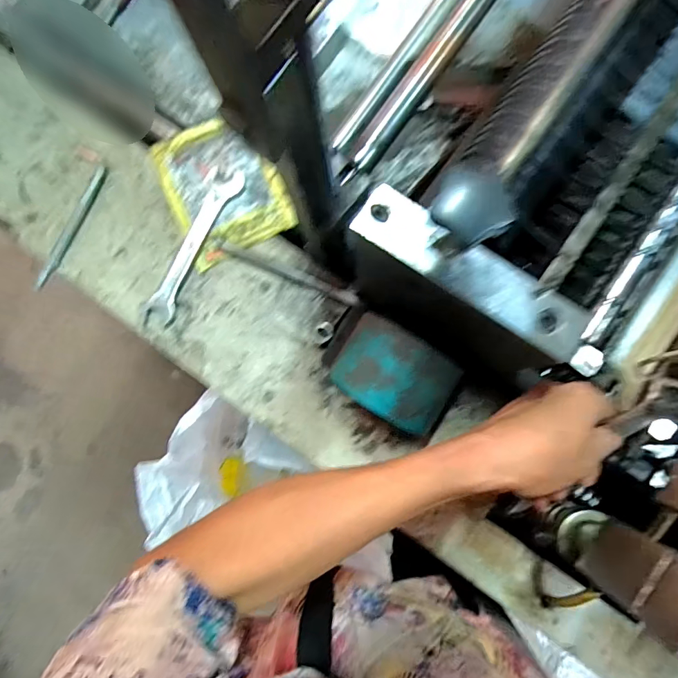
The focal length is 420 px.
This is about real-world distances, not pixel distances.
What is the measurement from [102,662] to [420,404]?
243mm

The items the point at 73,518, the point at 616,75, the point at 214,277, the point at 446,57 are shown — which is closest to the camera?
the point at 616,75

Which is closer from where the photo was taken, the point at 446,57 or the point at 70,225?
the point at 446,57

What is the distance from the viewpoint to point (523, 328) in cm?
23.6

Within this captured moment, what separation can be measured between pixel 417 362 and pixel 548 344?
0.108 metres

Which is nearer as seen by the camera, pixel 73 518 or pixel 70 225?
pixel 70 225

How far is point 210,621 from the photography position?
0.231 meters

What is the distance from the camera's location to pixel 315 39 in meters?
0.515

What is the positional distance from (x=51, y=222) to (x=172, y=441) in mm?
291

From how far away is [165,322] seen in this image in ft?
1.382

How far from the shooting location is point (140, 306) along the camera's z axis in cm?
42.6

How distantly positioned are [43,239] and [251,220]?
0.726 ft

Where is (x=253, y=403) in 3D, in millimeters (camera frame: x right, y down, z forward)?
(-84, 63, 410)

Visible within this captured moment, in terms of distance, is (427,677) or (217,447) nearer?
(427,677)

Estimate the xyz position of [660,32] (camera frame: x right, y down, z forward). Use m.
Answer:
(0.262, -0.250, 0.342)

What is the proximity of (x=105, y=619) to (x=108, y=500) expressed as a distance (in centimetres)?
137.3

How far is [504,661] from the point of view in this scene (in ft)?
1.156

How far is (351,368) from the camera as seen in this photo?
345mm

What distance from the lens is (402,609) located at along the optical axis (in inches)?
15.50

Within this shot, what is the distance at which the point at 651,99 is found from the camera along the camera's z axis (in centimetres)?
36.7

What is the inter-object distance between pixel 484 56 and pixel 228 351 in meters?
0.480

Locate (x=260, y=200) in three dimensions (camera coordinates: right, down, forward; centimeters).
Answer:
(-8.1, -14.3, 43.2)

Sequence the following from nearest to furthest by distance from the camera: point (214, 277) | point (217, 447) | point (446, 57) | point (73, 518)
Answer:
point (446, 57) < point (214, 277) < point (217, 447) < point (73, 518)
